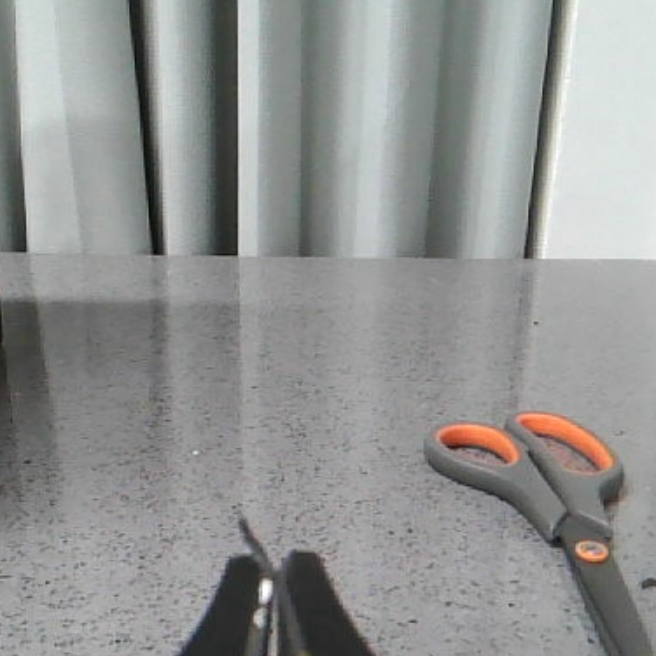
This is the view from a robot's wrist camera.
### Exercise: find the lateral displacement from the fingertips to the scissors at (562, 499). Round it.
Right 11 cm.

### how far forward must the claw go to be level with the scissors at (562, 499)
Round it.
19 cm.

